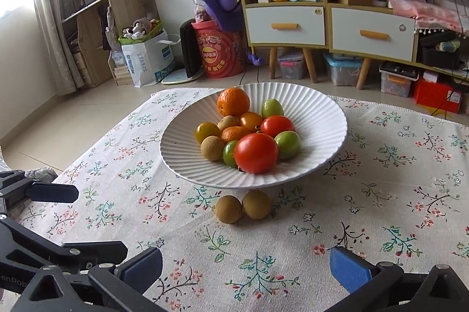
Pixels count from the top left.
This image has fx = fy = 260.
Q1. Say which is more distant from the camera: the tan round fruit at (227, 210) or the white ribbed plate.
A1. the white ribbed plate

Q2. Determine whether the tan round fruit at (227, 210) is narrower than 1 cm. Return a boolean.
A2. false

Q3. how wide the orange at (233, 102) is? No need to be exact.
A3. 4 cm

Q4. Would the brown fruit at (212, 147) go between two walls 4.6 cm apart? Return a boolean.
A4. true

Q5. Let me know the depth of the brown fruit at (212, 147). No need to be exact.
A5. 27 cm

